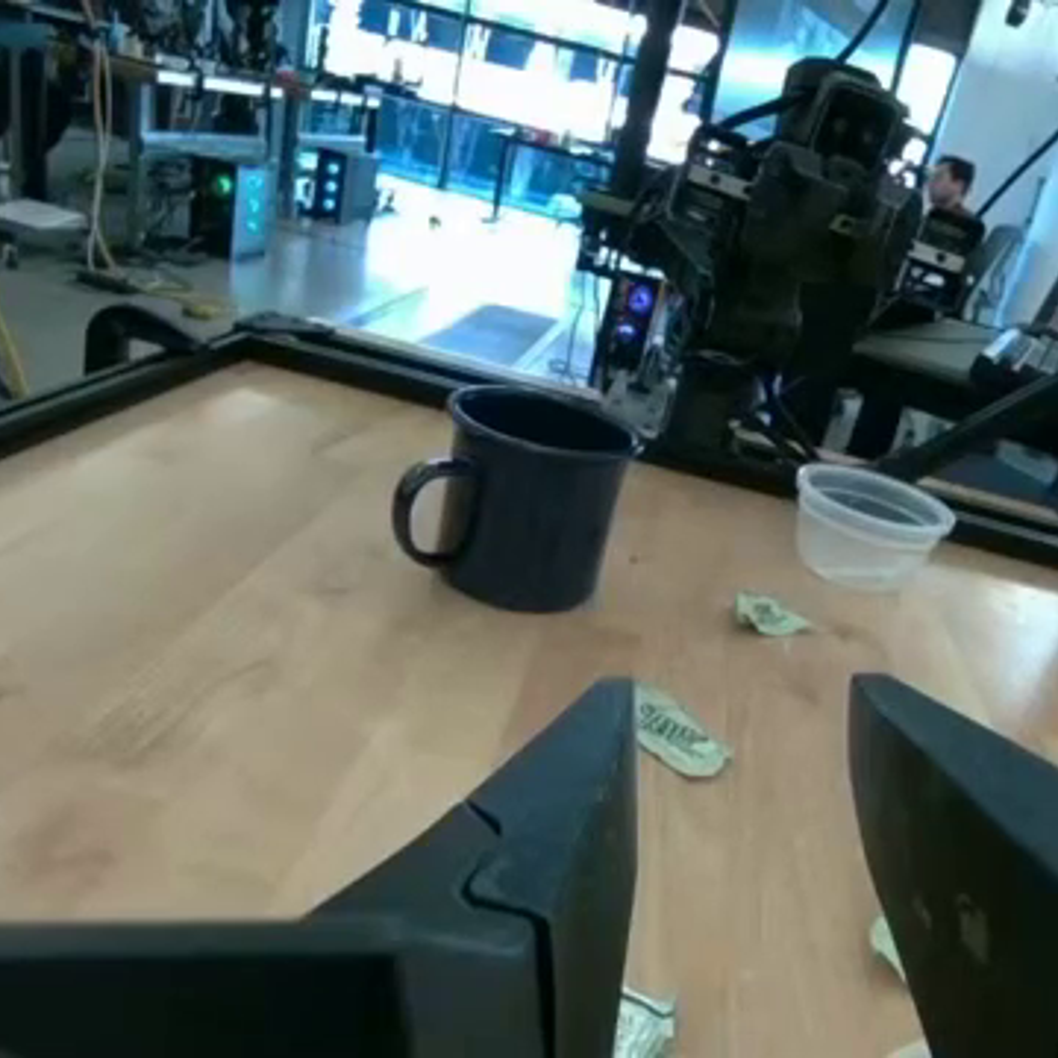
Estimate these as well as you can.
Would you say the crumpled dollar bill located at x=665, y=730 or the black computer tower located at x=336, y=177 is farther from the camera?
black computer tower
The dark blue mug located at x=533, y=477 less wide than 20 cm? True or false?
true
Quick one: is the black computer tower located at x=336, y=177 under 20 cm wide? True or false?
false
